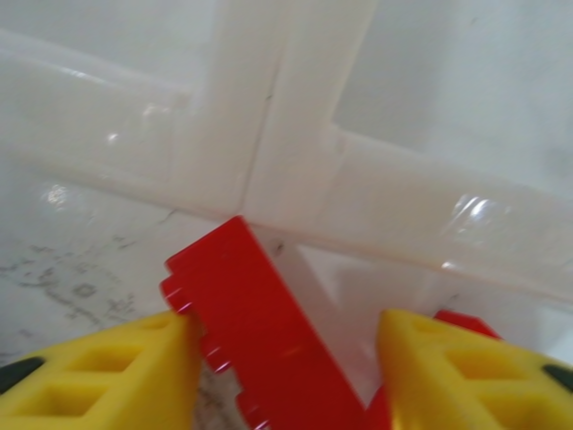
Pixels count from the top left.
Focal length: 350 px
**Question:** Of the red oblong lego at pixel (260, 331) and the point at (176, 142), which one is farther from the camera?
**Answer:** It's the point at (176, 142).

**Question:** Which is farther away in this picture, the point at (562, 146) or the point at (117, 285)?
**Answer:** It would be the point at (562, 146).

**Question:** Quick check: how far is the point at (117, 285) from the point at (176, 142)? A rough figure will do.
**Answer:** Around 2 in.

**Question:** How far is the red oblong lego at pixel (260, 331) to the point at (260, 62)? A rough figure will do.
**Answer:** It comes to 3 in.

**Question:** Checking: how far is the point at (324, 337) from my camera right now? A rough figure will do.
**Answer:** 4 in from the camera.

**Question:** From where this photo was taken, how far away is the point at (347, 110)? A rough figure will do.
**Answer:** 5 in or so.

